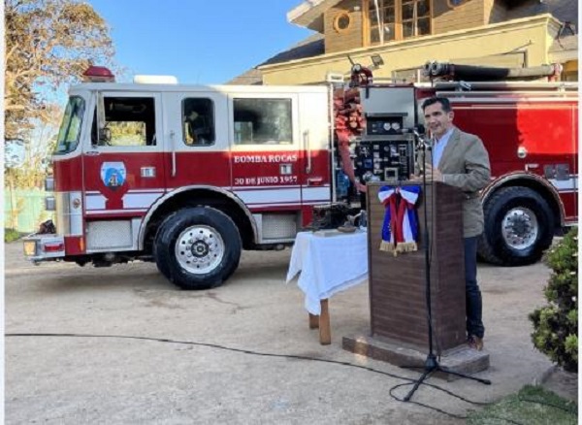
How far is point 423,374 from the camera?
435 centimetres

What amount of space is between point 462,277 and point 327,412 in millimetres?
1524

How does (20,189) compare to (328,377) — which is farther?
(20,189)

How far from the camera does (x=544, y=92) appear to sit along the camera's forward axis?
9.07 meters

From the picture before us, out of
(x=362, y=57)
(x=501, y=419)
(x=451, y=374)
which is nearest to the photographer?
(x=501, y=419)

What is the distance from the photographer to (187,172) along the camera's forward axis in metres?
7.79

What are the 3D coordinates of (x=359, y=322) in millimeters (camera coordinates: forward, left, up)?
(6129, -659, -1061)

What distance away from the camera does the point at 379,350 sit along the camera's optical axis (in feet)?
15.7

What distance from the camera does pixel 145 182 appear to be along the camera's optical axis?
7.66 metres

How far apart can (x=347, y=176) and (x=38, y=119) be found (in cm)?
1334

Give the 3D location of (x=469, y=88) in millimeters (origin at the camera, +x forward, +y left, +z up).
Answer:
(8883, -2499, 1727)

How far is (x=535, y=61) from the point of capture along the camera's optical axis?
1461 centimetres

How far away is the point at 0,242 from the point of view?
2.85 meters

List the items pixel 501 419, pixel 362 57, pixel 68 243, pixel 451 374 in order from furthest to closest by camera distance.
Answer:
pixel 362 57, pixel 68 243, pixel 451 374, pixel 501 419

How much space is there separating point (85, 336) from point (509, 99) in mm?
6461

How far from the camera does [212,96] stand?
7.95 m

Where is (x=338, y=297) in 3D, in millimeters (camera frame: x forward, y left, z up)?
(7402, -548, -988)

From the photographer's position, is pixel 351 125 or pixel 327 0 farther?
pixel 327 0

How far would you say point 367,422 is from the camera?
3.66 meters

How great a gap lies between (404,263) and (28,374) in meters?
2.92

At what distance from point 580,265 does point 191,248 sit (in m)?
5.26

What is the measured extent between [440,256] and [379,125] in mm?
4562

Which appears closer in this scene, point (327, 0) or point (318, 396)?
point (318, 396)
